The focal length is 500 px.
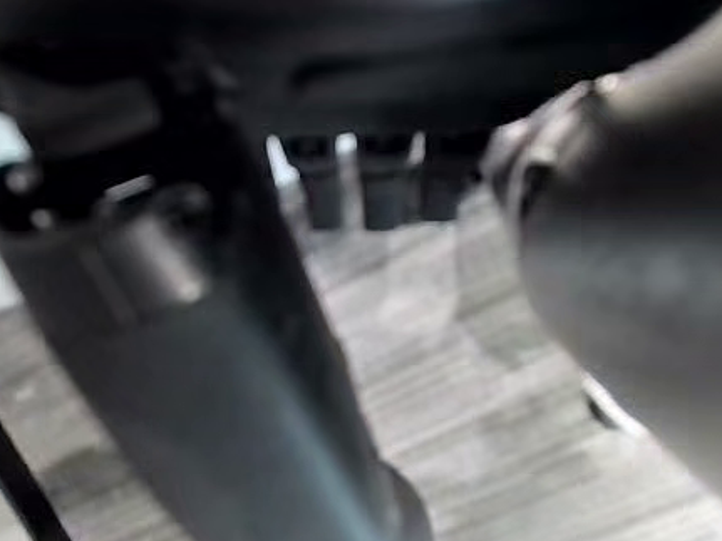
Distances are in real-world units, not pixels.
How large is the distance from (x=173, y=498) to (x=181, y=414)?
0.071ft

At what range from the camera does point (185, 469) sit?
80 millimetres

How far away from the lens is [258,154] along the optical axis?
0.223 ft

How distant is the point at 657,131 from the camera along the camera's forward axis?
105mm

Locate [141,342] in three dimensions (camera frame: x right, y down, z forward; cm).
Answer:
(-2.8, 0.9, 6.5)

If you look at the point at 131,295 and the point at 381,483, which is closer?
the point at 131,295

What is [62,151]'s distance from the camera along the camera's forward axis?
2.36 inches

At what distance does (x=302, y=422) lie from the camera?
7.9 cm

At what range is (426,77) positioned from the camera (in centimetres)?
6.6

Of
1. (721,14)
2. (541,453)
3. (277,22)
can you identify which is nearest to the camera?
(277,22)

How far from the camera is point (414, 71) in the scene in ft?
0.209

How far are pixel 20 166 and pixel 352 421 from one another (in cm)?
6.3

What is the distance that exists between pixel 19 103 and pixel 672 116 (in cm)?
11.4

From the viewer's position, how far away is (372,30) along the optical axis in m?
0.056

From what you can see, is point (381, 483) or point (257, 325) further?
point (381, 483)

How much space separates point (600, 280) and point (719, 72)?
49mm

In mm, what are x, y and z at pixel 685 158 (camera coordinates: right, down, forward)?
(65, -23, 100)

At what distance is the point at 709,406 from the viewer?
0.093m

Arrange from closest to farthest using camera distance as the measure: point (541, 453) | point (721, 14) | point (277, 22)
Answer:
point (277, 22) → point (721, 14) → point (541, 453)

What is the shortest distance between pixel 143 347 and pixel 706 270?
4.23 inches

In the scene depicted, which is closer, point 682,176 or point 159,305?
point 159,305

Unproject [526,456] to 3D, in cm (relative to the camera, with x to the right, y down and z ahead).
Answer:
(20.7, 23.1, 64.1)
